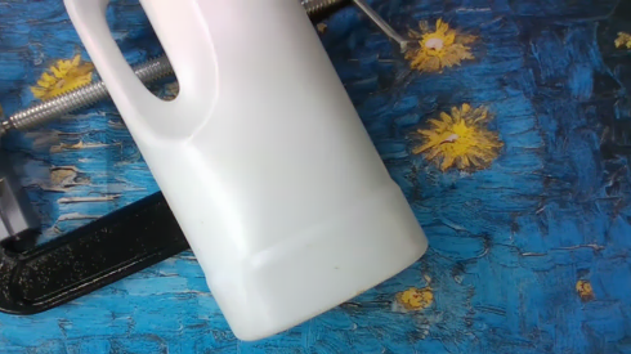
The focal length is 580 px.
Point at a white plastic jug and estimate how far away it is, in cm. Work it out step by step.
Pixel: (285, 197)
Edges: (155, 176), (339, 81)
Apparent size = √((339 − 155)² + (176 − 81)²) = 207 px
Actual size ≈ 11.8 cm
Distance = focal length × actual size ÷ apparent size = 580 × 11.8 ÷ 207 = 33.1 cm
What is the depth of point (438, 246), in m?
0.422
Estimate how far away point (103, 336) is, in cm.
41.8
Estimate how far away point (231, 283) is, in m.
0.325
